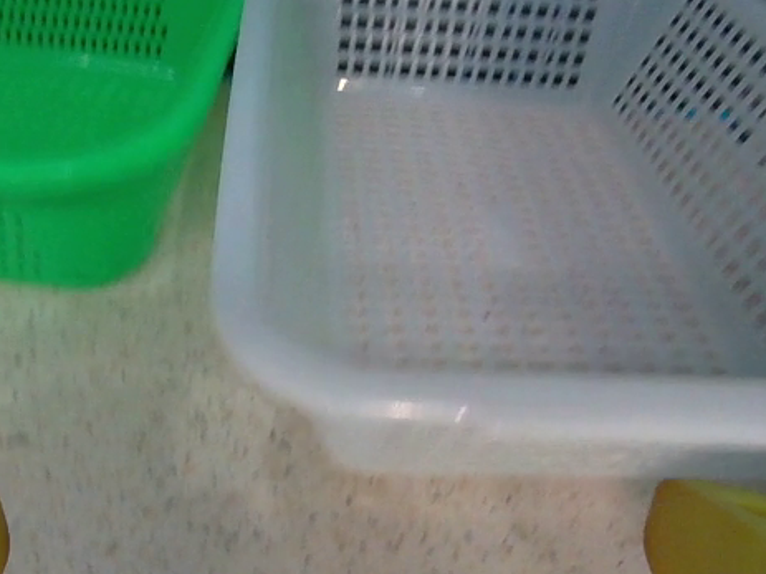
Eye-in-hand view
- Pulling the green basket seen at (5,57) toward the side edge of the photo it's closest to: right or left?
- Left.
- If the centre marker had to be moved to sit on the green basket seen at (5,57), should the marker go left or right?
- Left.
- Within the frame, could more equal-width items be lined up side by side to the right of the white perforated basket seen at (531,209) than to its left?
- No.
